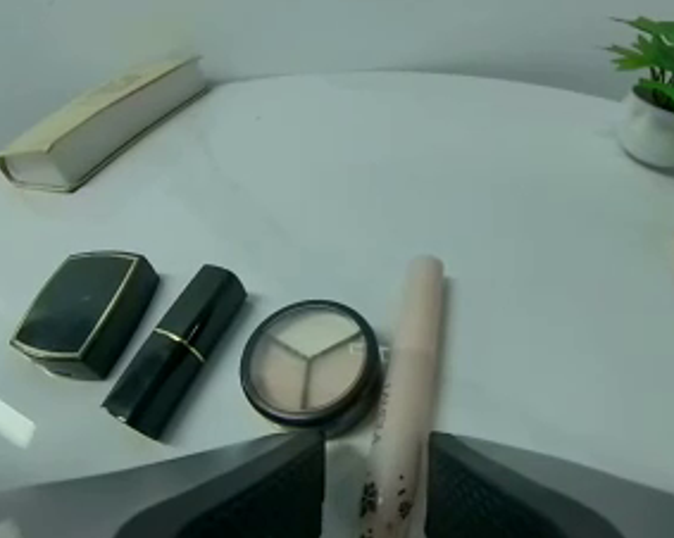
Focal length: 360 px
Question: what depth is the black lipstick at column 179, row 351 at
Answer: 135 mm.

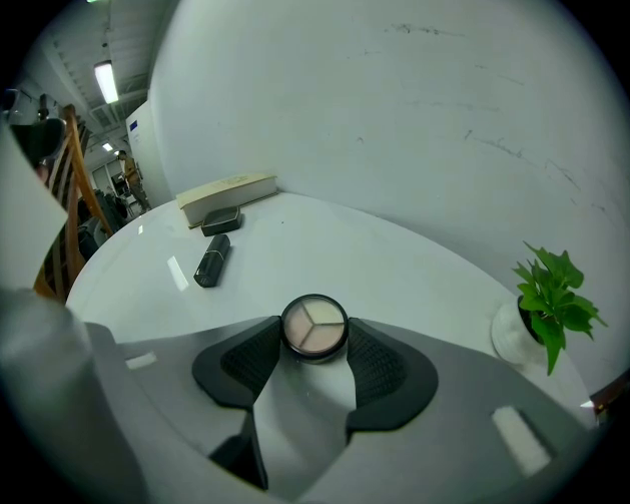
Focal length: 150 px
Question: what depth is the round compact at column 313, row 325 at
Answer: 100 mm.

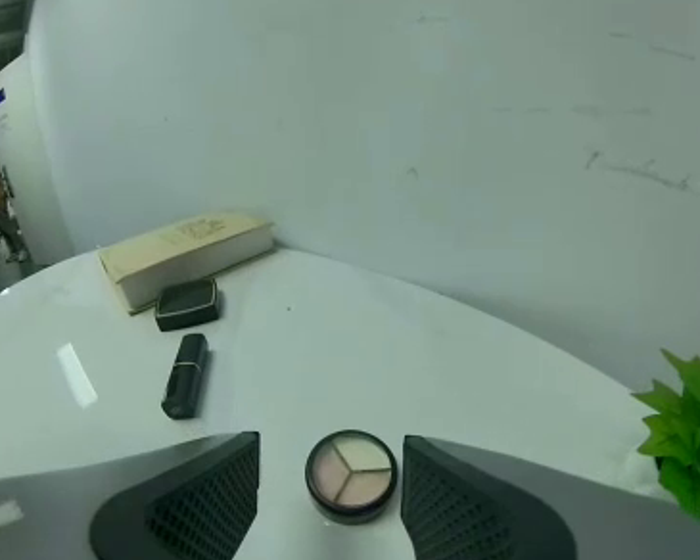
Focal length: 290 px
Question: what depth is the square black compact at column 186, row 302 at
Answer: 271 mm.

